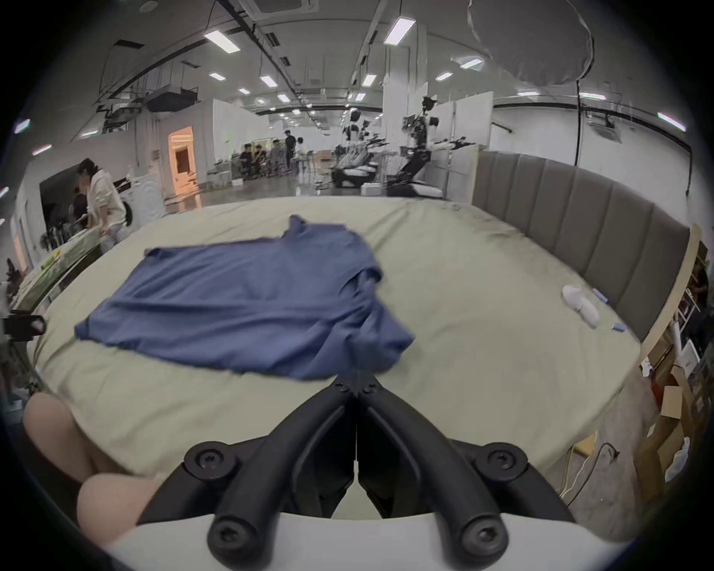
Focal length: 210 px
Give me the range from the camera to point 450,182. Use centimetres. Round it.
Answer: About 295 centimetres
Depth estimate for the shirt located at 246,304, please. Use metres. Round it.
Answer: About 0.30 metres
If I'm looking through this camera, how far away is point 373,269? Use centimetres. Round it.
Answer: About 37 centimetres
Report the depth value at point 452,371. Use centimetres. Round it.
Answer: About 22 centimetres
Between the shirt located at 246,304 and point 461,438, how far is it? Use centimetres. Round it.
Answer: About 33 centimetres
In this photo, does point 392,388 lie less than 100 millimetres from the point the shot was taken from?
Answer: No
